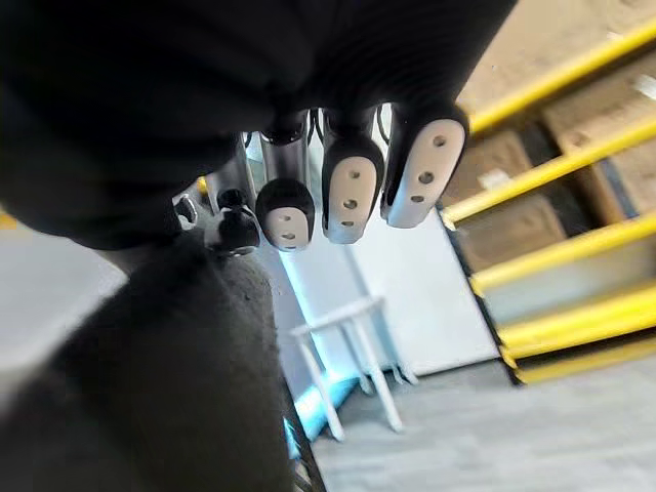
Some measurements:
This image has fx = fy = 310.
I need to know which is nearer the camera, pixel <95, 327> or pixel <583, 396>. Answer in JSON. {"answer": "pixel <95, 327>"}
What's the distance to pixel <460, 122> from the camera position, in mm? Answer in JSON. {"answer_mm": 68}
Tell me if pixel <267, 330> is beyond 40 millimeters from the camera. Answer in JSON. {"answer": true}
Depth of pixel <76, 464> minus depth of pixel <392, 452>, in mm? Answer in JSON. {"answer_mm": -1423}
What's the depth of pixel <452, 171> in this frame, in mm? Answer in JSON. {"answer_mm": 85}
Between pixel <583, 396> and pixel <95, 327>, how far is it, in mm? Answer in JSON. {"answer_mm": 1832}
